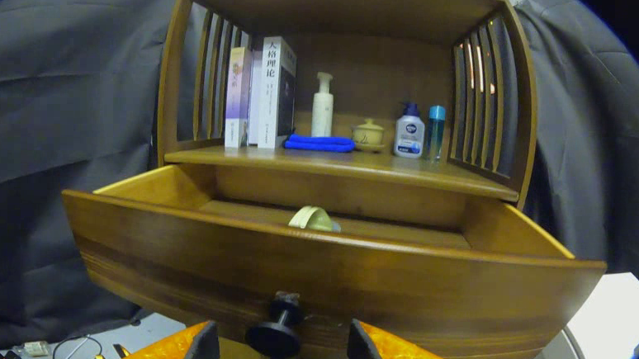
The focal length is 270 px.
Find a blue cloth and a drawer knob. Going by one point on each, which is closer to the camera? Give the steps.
Blue cloth: at (330, 144), depth ≈ 49.3 cm
Drawer knob: at (286, 315), depth ≈ 16.9 cm
Depths: 16.9 < 49.3
Answer: drawer knob
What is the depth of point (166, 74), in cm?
32.2
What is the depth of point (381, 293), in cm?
15.7
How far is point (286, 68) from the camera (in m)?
0.470
